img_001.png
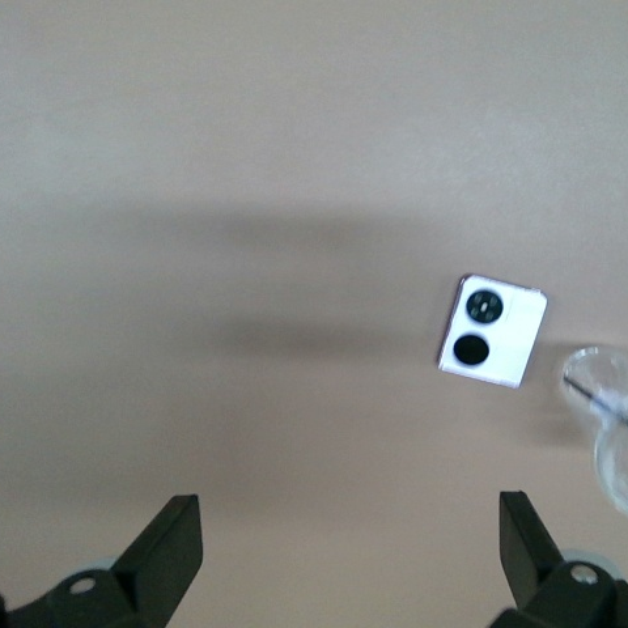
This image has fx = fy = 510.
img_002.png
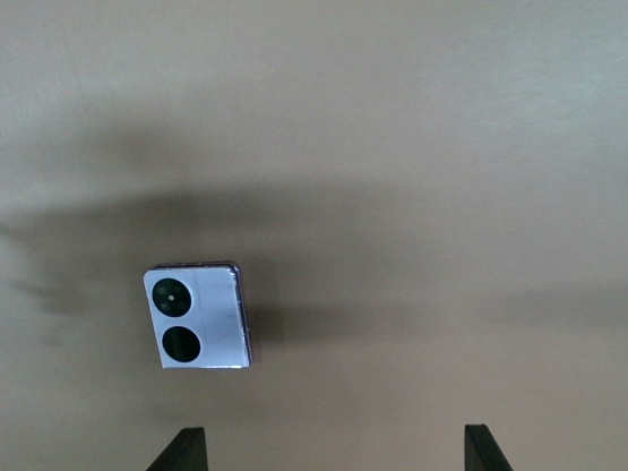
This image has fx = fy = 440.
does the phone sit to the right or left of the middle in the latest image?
Left

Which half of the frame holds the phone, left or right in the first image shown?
Right

